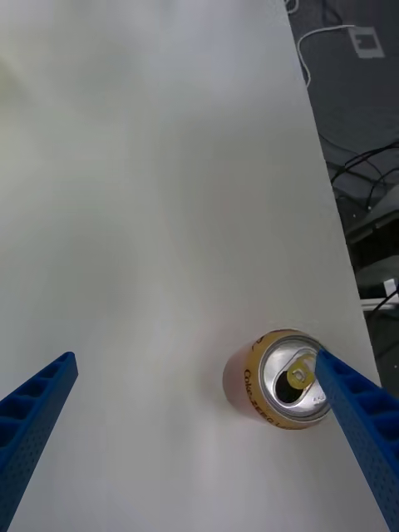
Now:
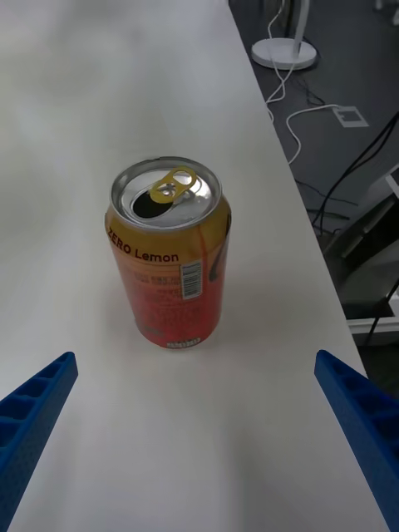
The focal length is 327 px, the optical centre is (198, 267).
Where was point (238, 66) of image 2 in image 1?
[286, 64]
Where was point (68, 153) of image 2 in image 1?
[127, 190]
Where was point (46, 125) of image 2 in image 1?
[96, 147]
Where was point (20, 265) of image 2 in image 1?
[113, 329]
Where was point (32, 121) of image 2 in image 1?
[79, 140]
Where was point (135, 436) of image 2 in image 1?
[233, 482]
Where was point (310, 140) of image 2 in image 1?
[321, 72]
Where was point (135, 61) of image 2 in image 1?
[173, 44]
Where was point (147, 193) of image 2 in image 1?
[283, 373]
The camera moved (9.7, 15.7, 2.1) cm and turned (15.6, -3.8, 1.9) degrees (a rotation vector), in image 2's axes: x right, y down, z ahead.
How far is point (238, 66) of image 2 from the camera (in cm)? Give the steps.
In image 1: (286, 64)
Lens distortion: small
Corrected for the turn = (286, 64) rotated by (-15.6, 3.8, -1.9) degrees = (293, 167)
Parallax in y = 167 - 66 = 101 px
Pixels from centre = 167 - 267 = -100 px
Depth = (focal length * move down - pixels from centre * move ahead) / parallax = (327 * 15.7 - (-100) * 2.1) / 101 = (5133.9 - (-210)) / 101 = 5343.9 / 101 = 52.9 cm
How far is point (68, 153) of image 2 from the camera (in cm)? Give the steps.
In image 1: (127, 190)
Lens distortion: small
Corrected for the turn = (127, 190) rotated by (-15.6, 3.8, -1.9) degrees = (150, 283)
Parallax in y = 283 - 153 = 130 px
Pixels from centre = 283 - 267 = 16 px
Depth = (focal length * move down - pixels from centre * move ahead) / parallax = (327 * 15.7 - 16 * 2.1) / 130 = (5133.9 - 33.6) / 130 = 5100.3 / 130 = 39.2 cm
